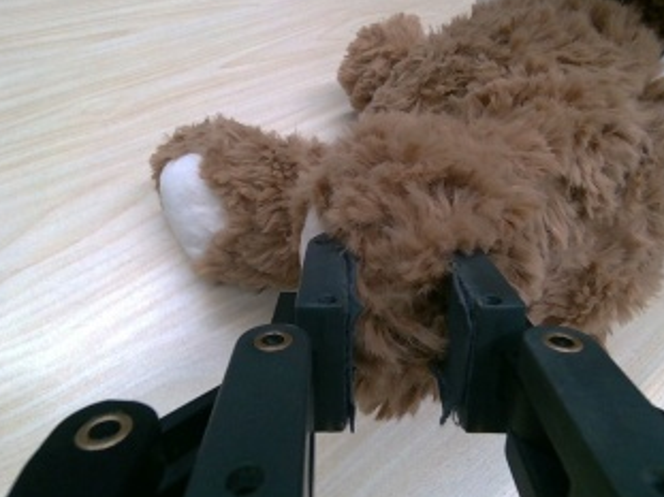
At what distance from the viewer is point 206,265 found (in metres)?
0.19

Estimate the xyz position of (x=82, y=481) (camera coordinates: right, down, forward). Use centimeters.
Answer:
(-2.7, 2.5, 5.1)

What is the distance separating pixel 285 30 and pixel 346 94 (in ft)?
0.24

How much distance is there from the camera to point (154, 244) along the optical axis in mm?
217

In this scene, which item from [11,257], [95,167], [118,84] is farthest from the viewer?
[118,84]

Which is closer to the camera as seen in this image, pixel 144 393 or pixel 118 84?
pixel 144 393

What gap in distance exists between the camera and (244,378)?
65 mm

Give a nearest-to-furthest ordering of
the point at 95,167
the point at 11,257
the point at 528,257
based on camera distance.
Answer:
the point at 528,257
the point at 11,257
the point at 95,167

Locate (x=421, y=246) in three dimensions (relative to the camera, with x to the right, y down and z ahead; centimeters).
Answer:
(1.8, 0.0, 9.4)

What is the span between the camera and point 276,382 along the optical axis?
0.06 meters

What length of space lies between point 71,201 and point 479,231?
0.661 ft

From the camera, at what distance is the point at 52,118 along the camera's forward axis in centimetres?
25.1

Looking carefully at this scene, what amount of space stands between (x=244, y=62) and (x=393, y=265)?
0.798 ft

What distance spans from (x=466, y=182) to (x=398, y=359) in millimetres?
41

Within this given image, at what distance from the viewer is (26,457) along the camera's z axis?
165mm

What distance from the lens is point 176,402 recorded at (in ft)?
0.59

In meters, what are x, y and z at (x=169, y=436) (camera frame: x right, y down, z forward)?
(-0.022, 0.026, 0.065)

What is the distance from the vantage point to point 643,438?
0.167 feet

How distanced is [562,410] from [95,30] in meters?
0.34

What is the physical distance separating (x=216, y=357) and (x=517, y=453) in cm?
14.3

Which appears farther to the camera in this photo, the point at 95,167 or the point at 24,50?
the point at 24,50

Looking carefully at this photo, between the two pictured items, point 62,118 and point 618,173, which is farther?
point 62,118

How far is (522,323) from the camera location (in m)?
0.08
